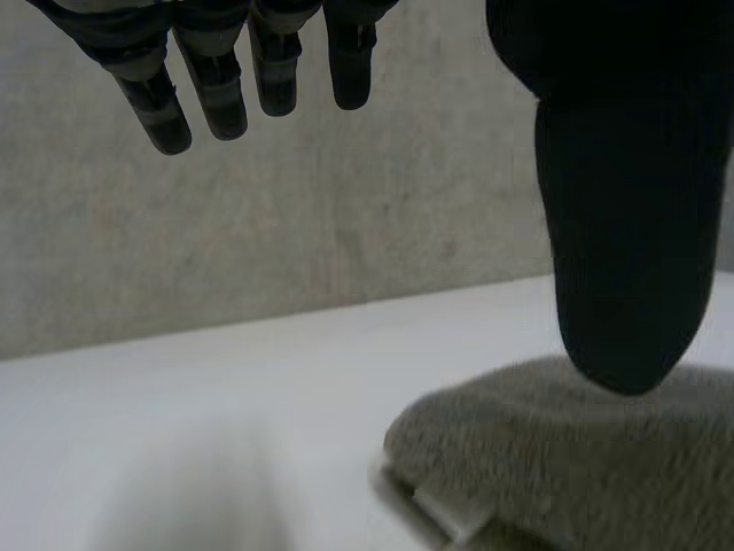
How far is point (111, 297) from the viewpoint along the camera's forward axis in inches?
23.72

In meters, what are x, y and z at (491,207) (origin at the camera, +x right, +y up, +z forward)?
(0.217, 0.127, 0.790)

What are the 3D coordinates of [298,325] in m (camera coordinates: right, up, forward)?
(-0.098, -0.065, 0.639)

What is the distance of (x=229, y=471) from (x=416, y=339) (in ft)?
0.967

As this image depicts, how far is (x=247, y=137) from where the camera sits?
632 millimetres

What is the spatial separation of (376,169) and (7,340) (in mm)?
552

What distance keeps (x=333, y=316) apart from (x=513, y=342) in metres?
0.268

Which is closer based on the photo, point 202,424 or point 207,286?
point 202,424

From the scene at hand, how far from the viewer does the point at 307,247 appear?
2.251 feet

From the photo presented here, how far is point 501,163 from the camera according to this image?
0.784 metres

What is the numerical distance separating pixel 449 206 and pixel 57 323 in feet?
1.964

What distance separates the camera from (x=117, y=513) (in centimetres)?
26.4

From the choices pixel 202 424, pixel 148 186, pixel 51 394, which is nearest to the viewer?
pixel 202 424

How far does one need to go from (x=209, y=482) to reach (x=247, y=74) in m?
0.534

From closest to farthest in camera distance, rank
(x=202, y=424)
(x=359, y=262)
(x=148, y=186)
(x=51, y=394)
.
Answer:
(x=202, y=424) → (x=51, y=394) → (x=148, y=186) → (x=359, y=262)

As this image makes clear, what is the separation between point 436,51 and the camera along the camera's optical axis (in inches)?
27.98

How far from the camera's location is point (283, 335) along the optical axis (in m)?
0.595

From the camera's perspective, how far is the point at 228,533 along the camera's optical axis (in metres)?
0.244

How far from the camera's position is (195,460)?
31.6cm

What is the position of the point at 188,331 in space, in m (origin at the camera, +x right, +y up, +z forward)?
(-0.256, -0.074, 0.642)

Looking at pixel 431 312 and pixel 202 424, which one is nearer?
pixel 202 424

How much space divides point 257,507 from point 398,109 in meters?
0.606

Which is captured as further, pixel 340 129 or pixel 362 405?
pixel 340 129
